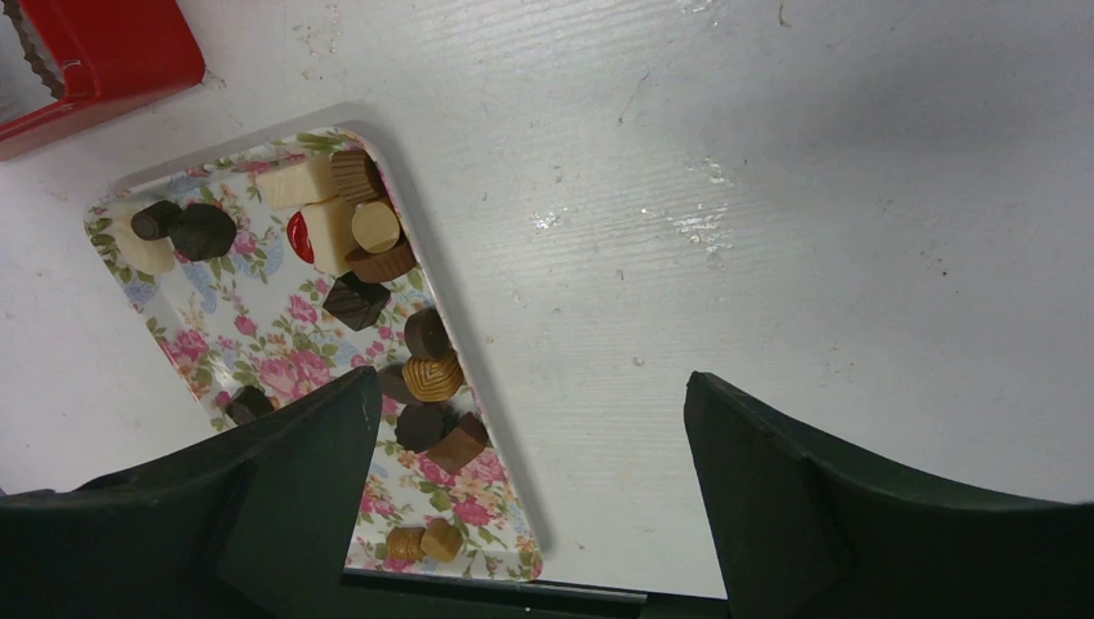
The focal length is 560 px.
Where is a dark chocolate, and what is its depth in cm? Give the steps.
Location: (150, 225)
Edges: (134, 233), (181, 209)
Size in pixels = sqrt((181 - 134)^2 + (233 - 209)^2) = 53 px
Actual size: about 2.8 cm
Depth = focal length * actual size / size in pixels = 560 * 2.8 / 53 = 29.6 cm
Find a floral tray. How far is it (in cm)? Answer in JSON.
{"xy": [238, 321], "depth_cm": 34.1}
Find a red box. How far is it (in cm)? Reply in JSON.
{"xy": [119, 41], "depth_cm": 22.7}
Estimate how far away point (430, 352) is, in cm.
28.2
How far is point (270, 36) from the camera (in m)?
0.25
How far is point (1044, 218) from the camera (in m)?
0.20
